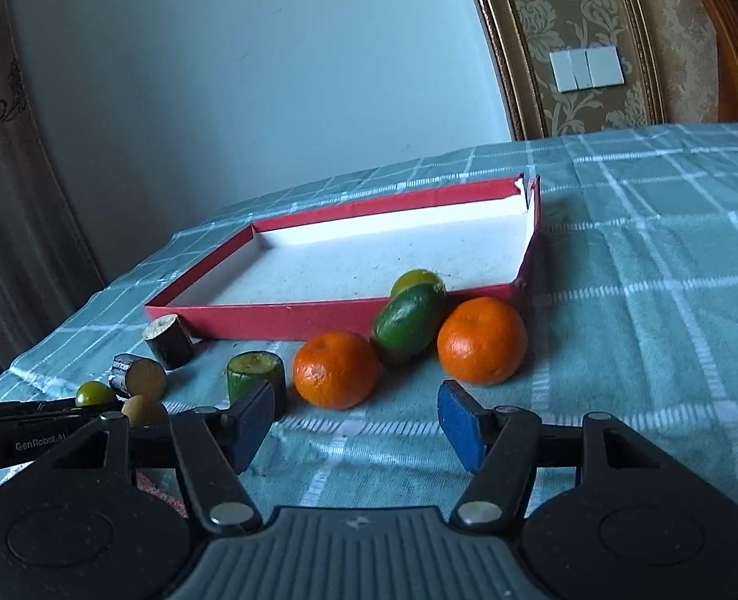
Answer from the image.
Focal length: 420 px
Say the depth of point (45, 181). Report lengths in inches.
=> 37.9 in
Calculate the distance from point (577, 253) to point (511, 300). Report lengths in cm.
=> 11.1 cm
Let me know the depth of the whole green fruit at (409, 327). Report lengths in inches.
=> 8.4 in
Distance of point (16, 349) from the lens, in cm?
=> 80.9 cm
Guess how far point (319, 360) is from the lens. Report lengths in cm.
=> 21.1 cm
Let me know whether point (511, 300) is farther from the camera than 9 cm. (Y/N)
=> Y
